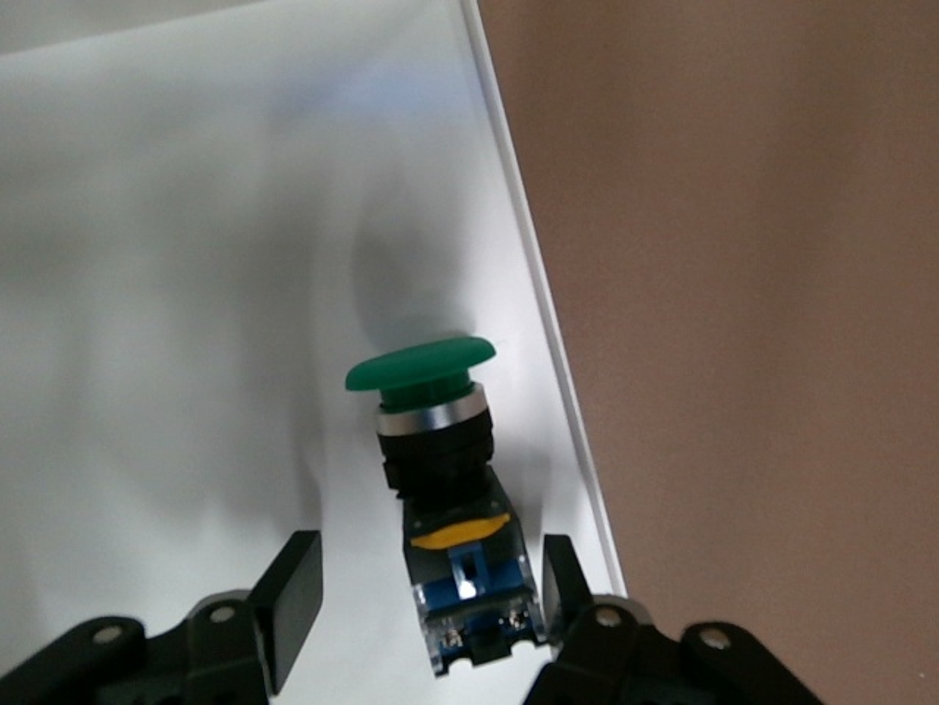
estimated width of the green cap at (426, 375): 0.016 m
